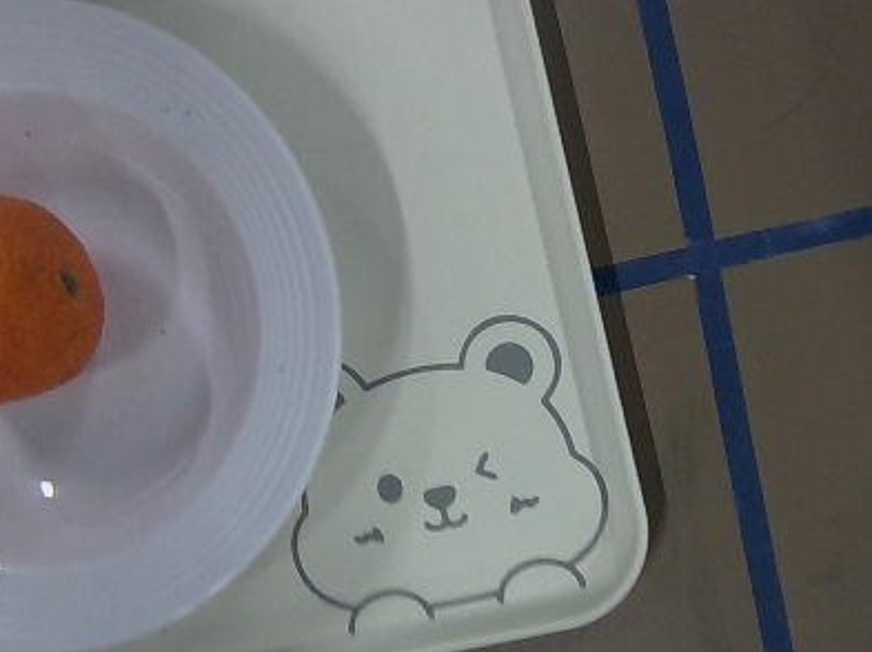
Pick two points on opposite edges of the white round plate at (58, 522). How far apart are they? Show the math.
Real size ≈ 22.1 cm
Opposite edges: (102, 9), (102, 646)
Size in pixels = 646 − 9 = 637 px
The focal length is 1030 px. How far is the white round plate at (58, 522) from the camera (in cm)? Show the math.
Depth = focal length × real size / size in pixels = 1030 × 22.1 / 637 = 35.7 cm
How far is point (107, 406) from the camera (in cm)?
37.9
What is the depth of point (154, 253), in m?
0.372
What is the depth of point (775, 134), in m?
0.354
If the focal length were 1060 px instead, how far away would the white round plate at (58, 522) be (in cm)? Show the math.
Depth = focal length × real size / size in pixels = 1060 × 22.1 / 637 = 36.8 cm
